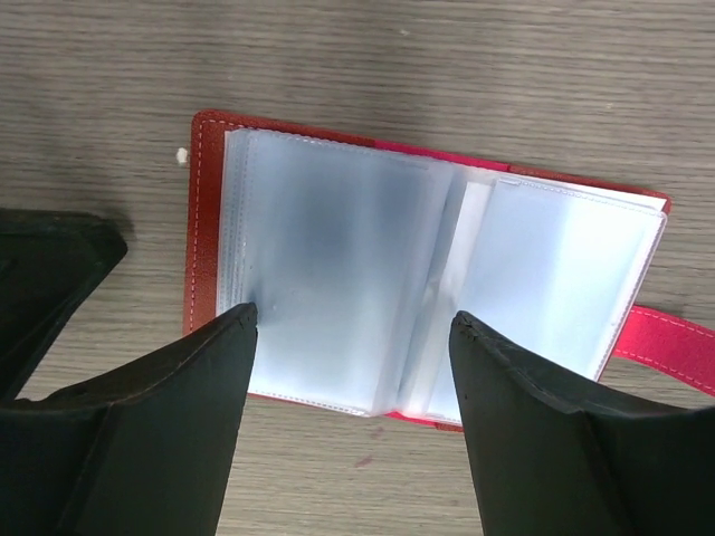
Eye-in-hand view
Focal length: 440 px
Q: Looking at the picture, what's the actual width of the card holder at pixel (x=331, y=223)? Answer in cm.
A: It's about 7.1 cm across.
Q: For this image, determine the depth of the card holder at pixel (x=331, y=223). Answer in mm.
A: 143 mm, roughly.
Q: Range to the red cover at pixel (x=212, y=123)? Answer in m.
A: Roughly 0.141 m.
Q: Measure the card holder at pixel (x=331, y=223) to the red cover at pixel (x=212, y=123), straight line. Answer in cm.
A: Close to 5.0 cm.
